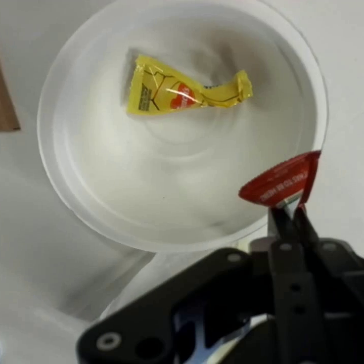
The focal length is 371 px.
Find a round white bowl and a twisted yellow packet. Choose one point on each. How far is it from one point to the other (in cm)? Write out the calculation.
Round white bowl: at (171, 164), depth ≈ 26.1 cm
Twisted yellow packet: at (185, 94), depth ≈ 21.9 cm
Difference in the image plane ≈ 4.1 cm
Depth difference = 26.1 − 21.9 = 4.2 cm
Distance = √(difference in the image plane² + depth difference²) = √(4.1² + 4.2²) = 5.9 cm
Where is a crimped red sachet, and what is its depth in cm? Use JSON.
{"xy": [276, 185], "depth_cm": 15.8}
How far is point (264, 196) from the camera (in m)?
0.161
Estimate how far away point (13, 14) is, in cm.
19.3
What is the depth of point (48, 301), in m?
0.304
